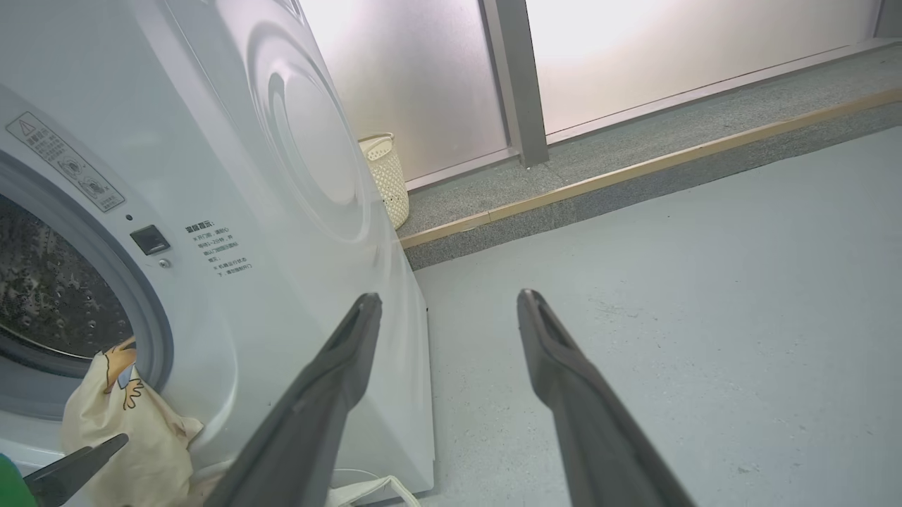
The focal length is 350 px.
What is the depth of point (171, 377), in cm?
36.8
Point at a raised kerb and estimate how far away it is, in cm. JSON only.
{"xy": [634, 170], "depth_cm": 96.4}
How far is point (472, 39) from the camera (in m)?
1.122
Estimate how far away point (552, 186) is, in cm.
101.8
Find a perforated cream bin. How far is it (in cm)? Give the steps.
Location: (387, 176)
Opposite edges: (374, 135), (408, 217)
Size in the image = √((408 − 374)² + (217 − 135)²) = 89 px
Actual size ≈ 26.6 cm
Depth = focal length × actual size / size in the image = 350 × 26.6 / 89 = 104.6 cm
